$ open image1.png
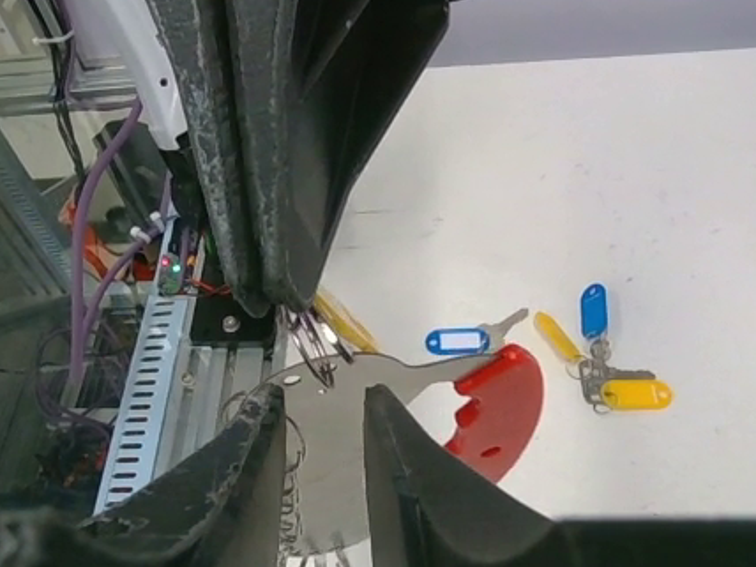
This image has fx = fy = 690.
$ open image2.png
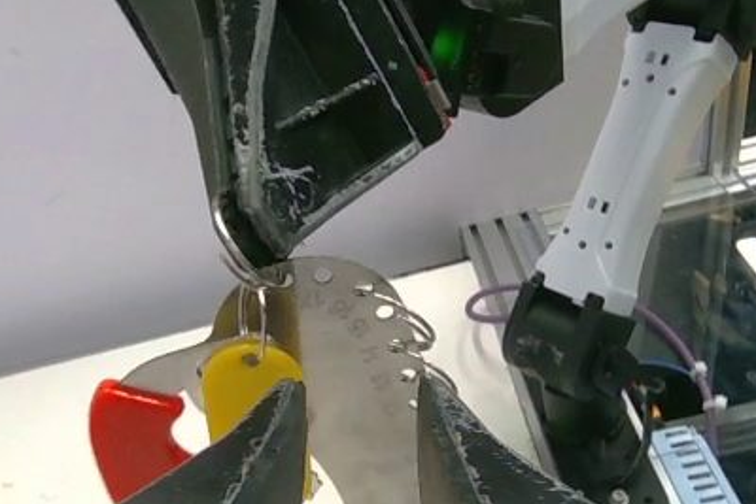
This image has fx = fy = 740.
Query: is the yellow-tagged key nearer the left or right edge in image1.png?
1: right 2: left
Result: 1
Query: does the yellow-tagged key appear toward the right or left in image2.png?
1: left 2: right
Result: 1
